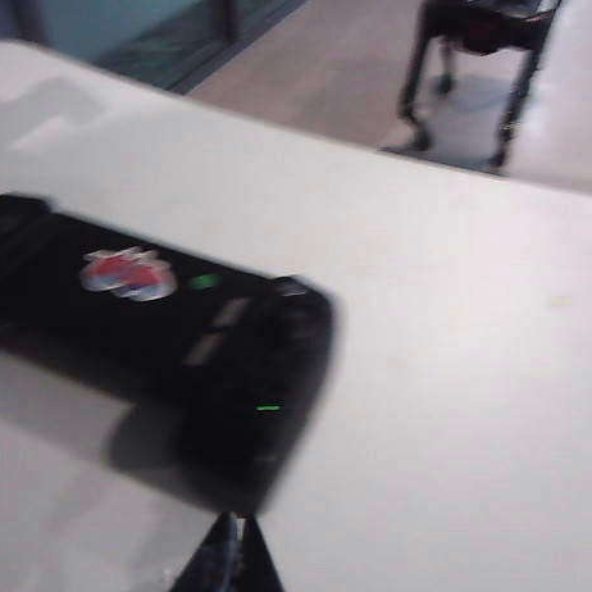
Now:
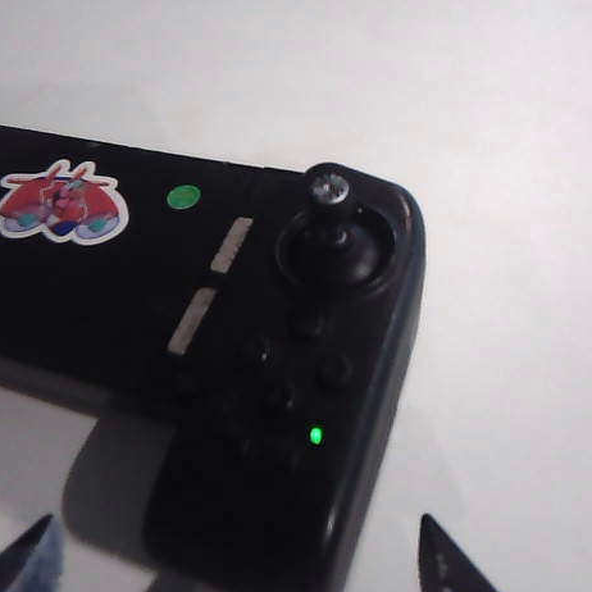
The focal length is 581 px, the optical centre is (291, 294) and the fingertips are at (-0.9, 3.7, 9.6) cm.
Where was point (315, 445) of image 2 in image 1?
[262, 411]
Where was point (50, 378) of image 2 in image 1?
[116, 370]
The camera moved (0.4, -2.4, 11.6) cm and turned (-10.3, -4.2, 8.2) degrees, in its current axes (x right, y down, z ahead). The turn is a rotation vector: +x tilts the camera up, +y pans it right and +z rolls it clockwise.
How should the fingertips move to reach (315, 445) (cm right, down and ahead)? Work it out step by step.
In image 1: (262, 411)
Lens distortion: small
With the camera's turn undone = (262, 411) rotated by (10.3, 4.2, -8.2) degrees = (314, 305)
Parallax in y = 305 - 445 = -140 px
Pixels from centre = 305 - 294 = 11 px
Depth = (focal length * move down - pixels from centre * move ahead) / parallax = (581 * (-2.4) - 11 * 11.6) / (-140) = (-1394.4 - 127.6) / (-140) = -1522 / (-140) = 10.9 cm
Right of the camera = (x - centre x) * depth / focal length = (315 - 291) * 10.9 / 581 = 0.5 cm
Down from the camera = (y - centre y) * depth / focal length = (445 - 294) * 10.9 / 581 = 2.8 cm
Offset = (right, down, depth) - fingertips = (0.5, 2.8, 10.9) - (-0.9, 3.7, 9.6) = (1.4, -0.9, 1.3) cm
Is that point where the fingertips would close? no
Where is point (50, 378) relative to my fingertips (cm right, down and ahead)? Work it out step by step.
In image 1: (116, 370)
Lens distortion: small
With the camera's turn undone = (116, 370) rotated by (10.3, 4.2, -8.2) degrees = (168, 285)
Parallax in x = 168 - 50 = 118 px
Pixels from centre = 168 - 291 = -123 px
Depth = (focal length * move right - pixels from centre * move ahead) / parallax = (581 * 0.4 - (-123) * 11.6) / 118 = (232.4 - (-1426.8)) / 118 = 1659.2 / 118 = 14.1 cm
Right of the camera = (x - centre x) * depth / focal length = (50 - 291) * 14.1 / 581 = -5.8 cm
Down from the camera = (y - centre y) * depth / focal length = (378 - 294) * 14.1 / 581 = 2.0 cm
Offset = (right, down, depth) - fingertips = (-5.8, 2.0, 14.1) - (-0.9, 3.7, 9.6) = (-4.9, -1.7, 4.5) cm
Is that point where the fingertips would close? no
